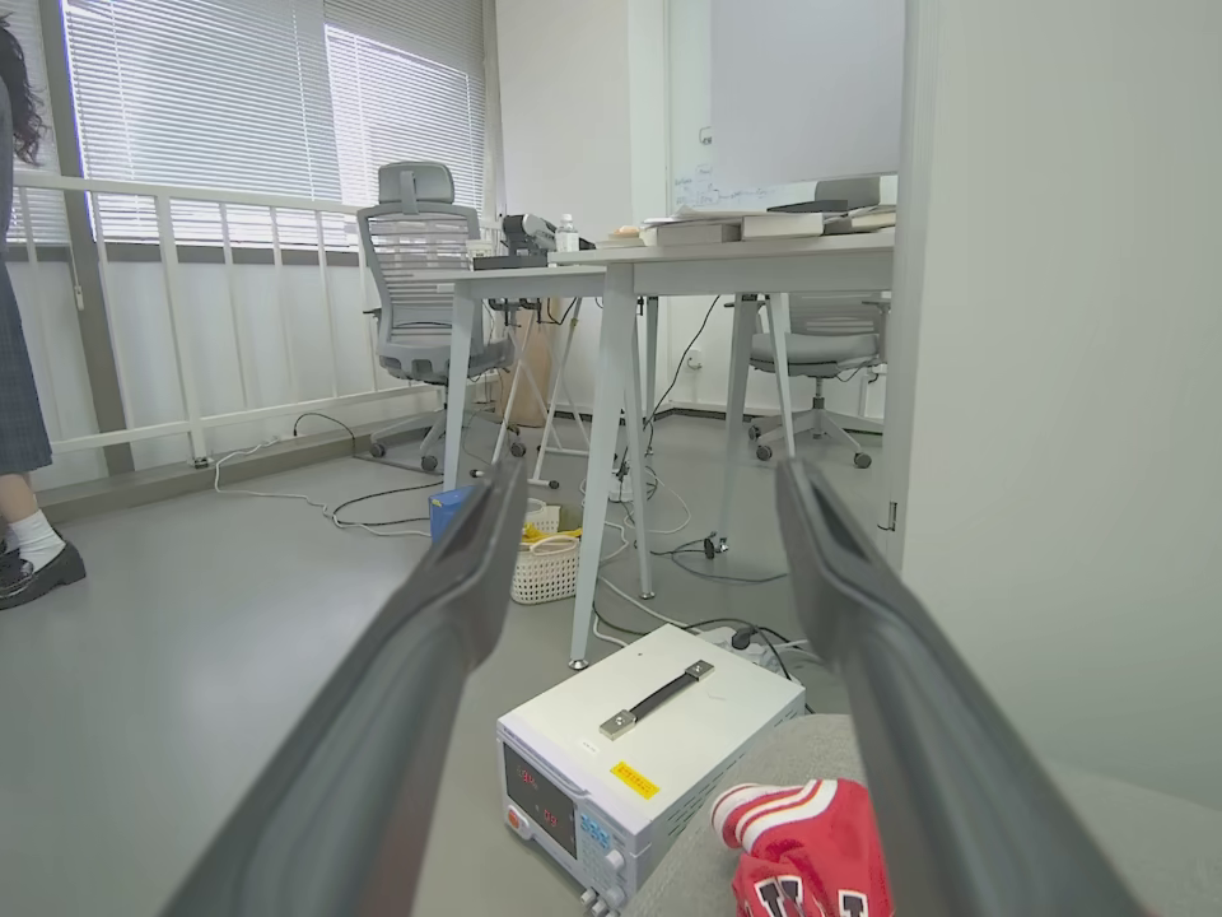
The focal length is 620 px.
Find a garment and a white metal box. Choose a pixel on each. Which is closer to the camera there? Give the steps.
Garment: at (808, 846), depth ~ 30.3 cm
White metal box: at (651, 726), depth ~ 77.0 cm
Depths: 30.3 < 77.0
Closer to the camera: garment
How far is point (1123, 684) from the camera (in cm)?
58.2
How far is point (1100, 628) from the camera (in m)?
0.585
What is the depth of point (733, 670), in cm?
87.5
